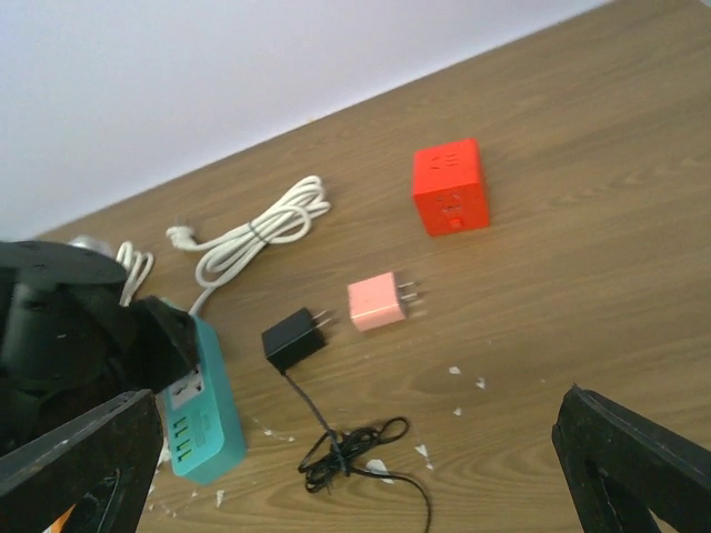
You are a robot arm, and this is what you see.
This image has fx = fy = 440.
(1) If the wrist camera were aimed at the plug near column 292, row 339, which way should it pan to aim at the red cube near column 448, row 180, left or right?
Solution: right
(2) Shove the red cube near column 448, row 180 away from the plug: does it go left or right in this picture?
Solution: right
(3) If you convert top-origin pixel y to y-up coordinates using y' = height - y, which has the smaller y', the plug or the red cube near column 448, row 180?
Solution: the plug
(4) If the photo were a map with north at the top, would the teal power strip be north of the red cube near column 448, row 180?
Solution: no
